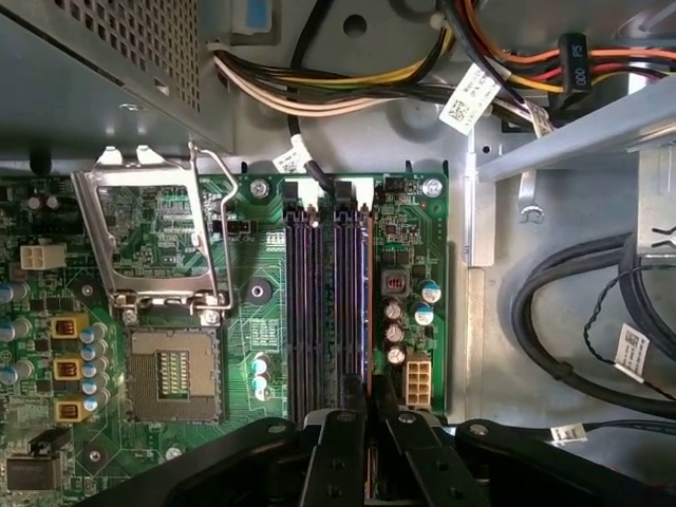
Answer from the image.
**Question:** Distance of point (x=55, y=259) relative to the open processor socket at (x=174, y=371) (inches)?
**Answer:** 2.7 in

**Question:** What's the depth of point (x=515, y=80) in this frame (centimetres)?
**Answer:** 14.1 cm

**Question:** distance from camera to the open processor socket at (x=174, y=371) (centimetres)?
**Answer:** 18.0 cm

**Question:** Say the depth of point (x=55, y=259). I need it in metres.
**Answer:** 0.174 m

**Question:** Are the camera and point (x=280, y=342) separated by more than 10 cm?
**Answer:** Yes

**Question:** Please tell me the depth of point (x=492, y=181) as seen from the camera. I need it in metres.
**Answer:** 0.170 m

